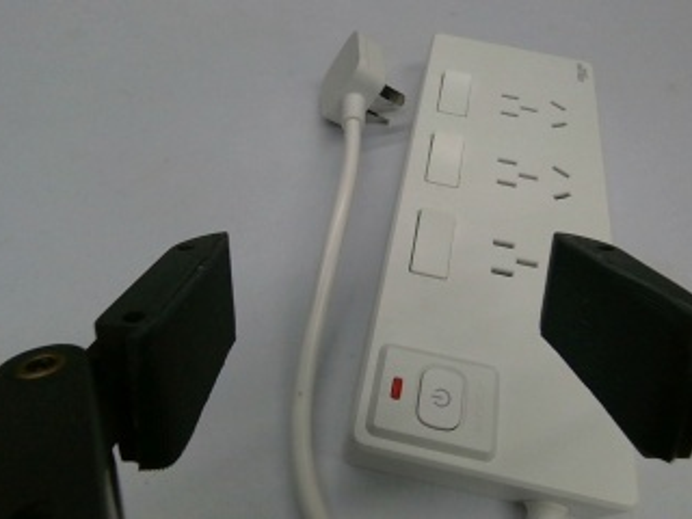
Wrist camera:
[request] Which is more close to camera, the round power button at column 440, row 396 or the plug at column 360, row 74?
[reply] The round power button
[request] With the spot at column 111, row 347 as zero, what's the depth of the small red light at column 396, row 388?
[reply] 7.4 cm
[request] Need depth of the spot at column 141, row 262 from the camera.
[reply] 19.5 cm
[request] distance from camera to the spot at column 383, row 373?
[reply] 14.7 cm
[request] Depth of the spot at column 353, row 76 minus depth of the spot at column 429, row 422?
[reply] 7.5 cm
[request] ok so the spot at column 513, row 498 and the spot at column 556, row 215, which one is further away from the camera in this shot
[reply] The spot at column 556, row 215
